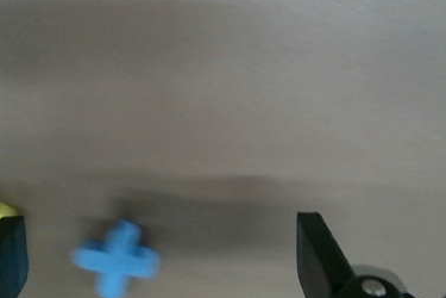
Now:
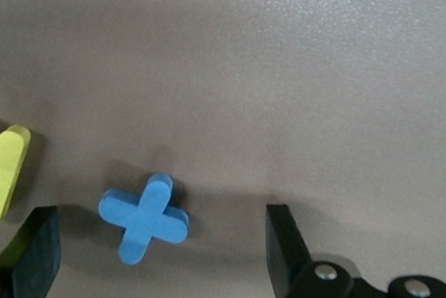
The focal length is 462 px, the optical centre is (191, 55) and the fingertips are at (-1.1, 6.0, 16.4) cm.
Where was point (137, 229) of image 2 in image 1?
[111, 271]
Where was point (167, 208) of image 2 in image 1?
[138, 250]
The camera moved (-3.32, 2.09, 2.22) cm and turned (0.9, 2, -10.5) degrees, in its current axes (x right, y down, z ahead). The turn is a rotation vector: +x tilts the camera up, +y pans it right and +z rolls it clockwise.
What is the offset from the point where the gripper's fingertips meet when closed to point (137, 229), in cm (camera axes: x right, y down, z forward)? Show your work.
Match in image 1: (111, 271)
Lens distortion: small
With the camera's turn undone = (111, 271) rotated by (-0.9, -2, 10.5) degrees = (54, 262)
Disparity in x = 54 - 137 = -83 px
Pixels from centre = 54 - 191 = -137 px
Depth = (focal length · move right - pixels from centre · move ahead) / disparity = (462 · (-3.32) - (-137) · 2.22) / (-83) = (-1533.84 - (-304.14)) / (-83) = -1229.7 / (-83) = 14.8 cm
Right of the camera = (x - centre x) · depth / focal length = (137 - 191) · 14.8 / 462 = -1.7 cm
Down from the camera = (y - centre y) · depth / focal length = (229 - 55) · 14.8 / 462 = 5.6 cm
From the fingertips = (right, down, depth) - fingertips = (-1.7, 5.6, 14.8) - (-1.1, 6.0, 16.4) = (-0.6, -0.4, -1.6) cm
Would the fingertips close on that exact spot? yes
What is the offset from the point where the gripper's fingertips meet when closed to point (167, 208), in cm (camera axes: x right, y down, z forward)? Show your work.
Match in image 1: (138, 250)
Lens distortion: small
With the camera's turn undone = (138, 250) rotated by (-0.9, -2, 10.5) degrees = (85, 245)
Disparity in x = 85 - 167 = -82 px
Pixels from centre = 85 - 191 = -106 px
Depth = (focal length · move right - pixels from centre · move ahead) / disparity = (462 · (-3.32) - (-106) · 2.22) / (-82) = (-1533.84 - (-235.32)) / (-82) = -1298.52 / (-82) = 15.8 cm
Right of the camera = (x - centre x) · depth / focal length = (167 - 191) · 15.8 / 462 = -0.8 cm
Down from the camera = (y - centre y) · depth / focal length = (208 - 55) · 15.8 / 462 = 5.2 cm
From the fingertips = (right, down, depth) - fingertips = (-0.8, 5.2, 15.8) - (-1.1, 6.0, 16.4) = (0.3, -0.8, -0.6) cm
Would the fingertips close on that exact spot? yes
